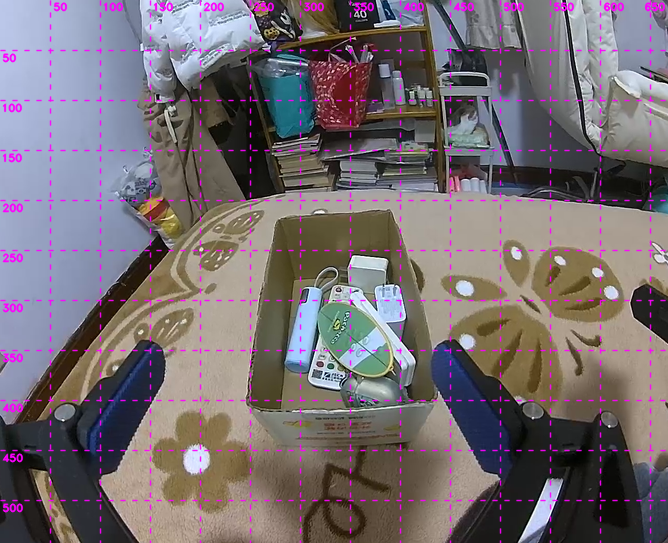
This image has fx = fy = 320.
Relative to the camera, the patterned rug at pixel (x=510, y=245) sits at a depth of 0.45 metres.
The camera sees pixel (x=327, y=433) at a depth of 0.24 metres.
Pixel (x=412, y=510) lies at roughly 0.22 metres from the camera.
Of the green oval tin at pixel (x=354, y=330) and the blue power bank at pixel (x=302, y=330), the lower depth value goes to the green oval tin.
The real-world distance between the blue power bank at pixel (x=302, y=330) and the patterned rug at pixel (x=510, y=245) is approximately 0.35 metres.
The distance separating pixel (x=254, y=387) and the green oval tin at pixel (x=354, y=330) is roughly 0.12 metres.
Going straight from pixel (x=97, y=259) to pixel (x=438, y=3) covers 1.73 metres.
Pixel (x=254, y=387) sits 0.23 metres from the camera.
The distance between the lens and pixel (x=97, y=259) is 1.01 metres.
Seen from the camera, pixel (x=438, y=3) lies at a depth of 0.89 metres.
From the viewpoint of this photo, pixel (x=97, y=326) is 1.00 metres away.
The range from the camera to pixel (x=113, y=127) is 0.98 metres.
